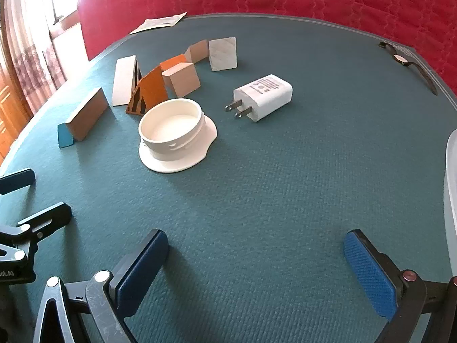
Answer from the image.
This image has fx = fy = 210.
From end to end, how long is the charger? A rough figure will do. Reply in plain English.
Physically, the charger is about 5 centimetres in length.

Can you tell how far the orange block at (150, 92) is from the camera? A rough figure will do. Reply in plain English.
The camera is separated from the orange block at (150, 92) by 16 centimetres.

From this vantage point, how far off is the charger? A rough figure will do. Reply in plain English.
The z-distance from the camera to the charger is 16 centimetres.

